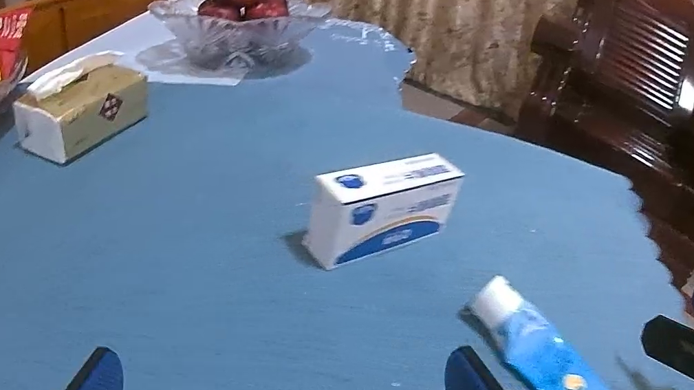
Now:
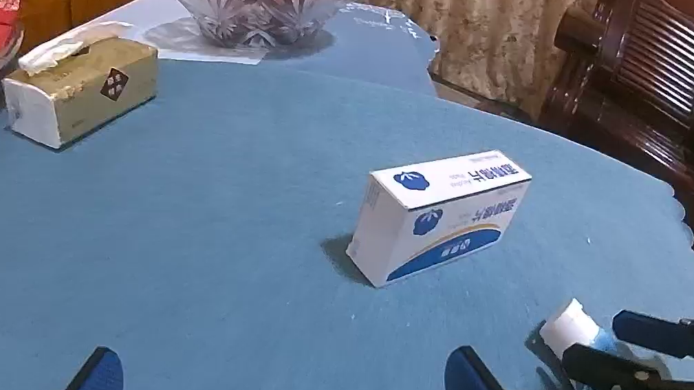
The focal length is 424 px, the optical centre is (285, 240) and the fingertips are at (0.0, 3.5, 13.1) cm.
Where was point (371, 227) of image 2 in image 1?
[320, 220]
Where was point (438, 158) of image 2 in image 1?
[378, 162]
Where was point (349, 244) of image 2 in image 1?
[304, 236]
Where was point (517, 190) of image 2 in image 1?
[450, 186]
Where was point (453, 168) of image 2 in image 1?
[389, 170]
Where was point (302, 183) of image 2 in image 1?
[270, 189]
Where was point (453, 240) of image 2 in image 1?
[392, 230]
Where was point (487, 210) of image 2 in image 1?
[421, 204]
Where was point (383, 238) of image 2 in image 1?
[328, 228]
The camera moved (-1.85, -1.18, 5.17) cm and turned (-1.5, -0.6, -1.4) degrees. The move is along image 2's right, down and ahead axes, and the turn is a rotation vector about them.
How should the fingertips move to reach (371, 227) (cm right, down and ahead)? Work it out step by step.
In image 1: (320, 220)
Lens distortion: small
Corrected for the turn = (320, 220) rotated by (1.5, 0.6, 1.4) degrees = (325, 210)
Shift in x = 325 - 371 = -46 px
Pixels from centre = 325 - 285 = 40 px
Depth = (focal length * move right - pixels from centre * move ahead) / shift = (424 * (-1.85) - 40 * 5.17) / (-46) = (-784.4 - 206.8) / (-46) = -991.2 / (-46) = 21.5 cm
Right of the camera = (x - centre x) * depth / focal length = (371 - 285) * 21.5 / 424 = 4.4 cm
Down from the camera = (y - centre y) * depth / focal length = (227 - 240) * 21.5 / 424 = -0.7 cm
From the fingertips = (right, down, depth) - fingertips = (4.4, -0.7, 21.5) - (0.0, 3.5, 13.1) = (4.4, -4.2, 8.4) cm
Is that point where the fingertips would close? no
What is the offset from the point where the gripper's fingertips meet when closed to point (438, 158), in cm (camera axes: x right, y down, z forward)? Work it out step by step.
In image 1: (378, 162)
Lens distortion: too large to triangulate
Estimated depth: about 32.1 cm
Right of the camera: about 12.3 cm
Down from the camera: about -6.6 cm
From the fingertips = (right, down, depth) - fingertips = (12.3, -6.6, 32.1) - (0.0, 3.5, 13.1) = (12.3, -10.1, 19.0) cm
Is that point where the fingertips would close? no
